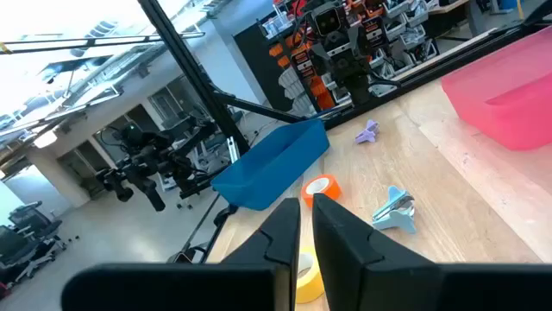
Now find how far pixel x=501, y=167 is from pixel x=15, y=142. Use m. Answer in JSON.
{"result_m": 5.093}
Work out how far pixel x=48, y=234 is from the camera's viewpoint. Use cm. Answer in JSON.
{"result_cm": 354.0}
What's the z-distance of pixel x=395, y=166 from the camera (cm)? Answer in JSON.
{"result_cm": 37.5}
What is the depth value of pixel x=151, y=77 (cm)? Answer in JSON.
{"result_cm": 402.5}
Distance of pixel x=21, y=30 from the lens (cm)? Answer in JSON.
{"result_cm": 282.3}
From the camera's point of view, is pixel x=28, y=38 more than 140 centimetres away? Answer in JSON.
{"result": true}
